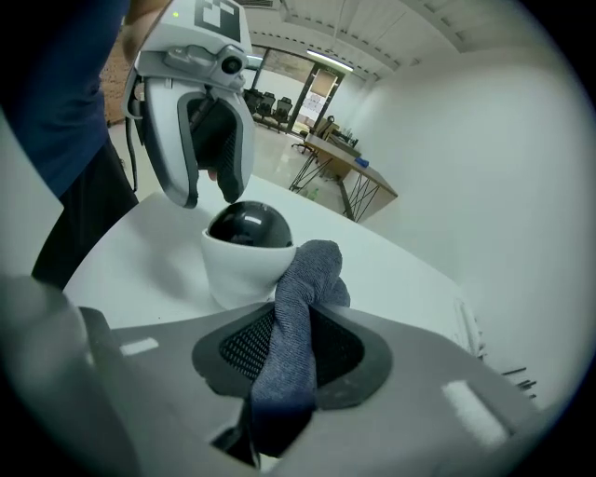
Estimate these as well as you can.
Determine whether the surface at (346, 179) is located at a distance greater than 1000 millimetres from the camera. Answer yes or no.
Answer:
yes
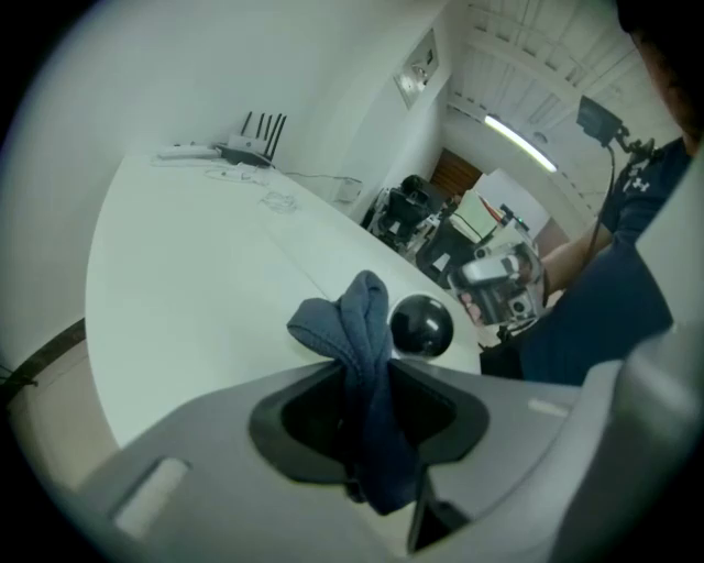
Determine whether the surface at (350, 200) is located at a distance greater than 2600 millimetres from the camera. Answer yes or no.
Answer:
no
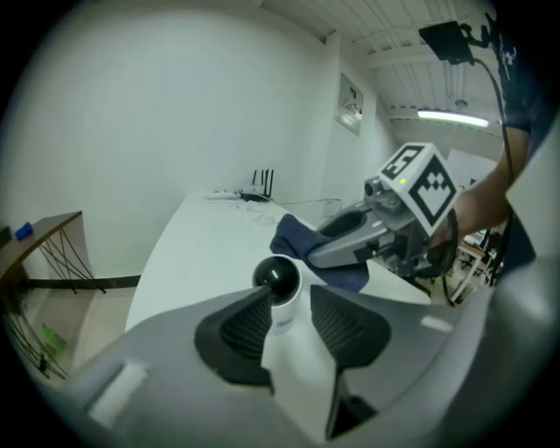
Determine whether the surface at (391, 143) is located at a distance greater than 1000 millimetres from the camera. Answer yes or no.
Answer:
yes
